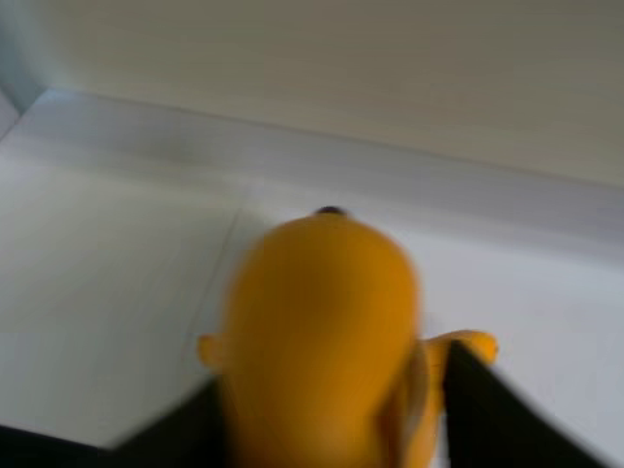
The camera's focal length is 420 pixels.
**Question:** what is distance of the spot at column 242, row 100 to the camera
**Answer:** 265 millimeters

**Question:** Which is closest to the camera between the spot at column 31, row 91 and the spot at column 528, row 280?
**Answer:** the spot at column 528, row 280

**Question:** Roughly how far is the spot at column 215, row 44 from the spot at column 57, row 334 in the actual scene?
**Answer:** 169 millimeters

